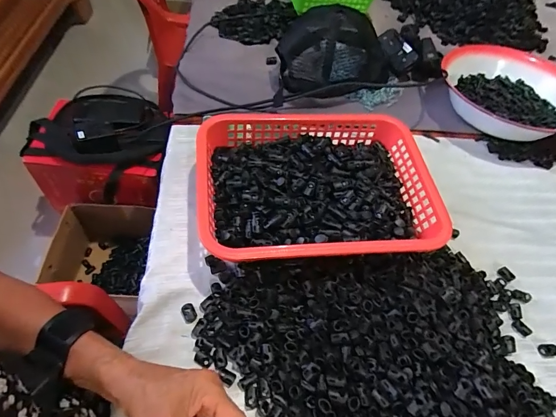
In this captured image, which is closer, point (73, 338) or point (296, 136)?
point (73, 338)

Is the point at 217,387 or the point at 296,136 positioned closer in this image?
the point at 217,387

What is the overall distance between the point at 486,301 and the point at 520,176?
26.4 cm

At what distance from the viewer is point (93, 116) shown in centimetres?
78.4

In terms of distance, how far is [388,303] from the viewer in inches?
15.83

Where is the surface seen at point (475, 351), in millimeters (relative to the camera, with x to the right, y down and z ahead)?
(209, 152, 391)

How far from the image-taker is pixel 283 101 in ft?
1.929

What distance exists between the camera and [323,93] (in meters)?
0.620

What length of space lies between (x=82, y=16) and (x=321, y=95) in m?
1.094

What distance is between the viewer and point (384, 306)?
0.400 m

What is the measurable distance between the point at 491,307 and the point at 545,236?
0.176m

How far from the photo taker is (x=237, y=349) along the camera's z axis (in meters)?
0.388

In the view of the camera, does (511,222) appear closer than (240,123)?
No

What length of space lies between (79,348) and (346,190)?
1.132 feet

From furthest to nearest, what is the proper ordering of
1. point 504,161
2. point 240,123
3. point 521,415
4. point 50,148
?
point 50,148 > point 504,161 > point 240,123 > point 521,415

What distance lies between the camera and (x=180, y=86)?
0.607 meters

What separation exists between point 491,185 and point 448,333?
30.7 cm

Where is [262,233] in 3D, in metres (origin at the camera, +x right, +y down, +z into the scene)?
(-0.019, 0.030, 0.424)

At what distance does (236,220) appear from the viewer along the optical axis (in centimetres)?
42.7

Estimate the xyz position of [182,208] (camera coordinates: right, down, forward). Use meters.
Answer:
(-0.133, 0.000, 0.486)

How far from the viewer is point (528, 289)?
1.607 feet

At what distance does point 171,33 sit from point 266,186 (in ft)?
1.795

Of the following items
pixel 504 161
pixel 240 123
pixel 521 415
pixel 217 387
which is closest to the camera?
pixel 217 387
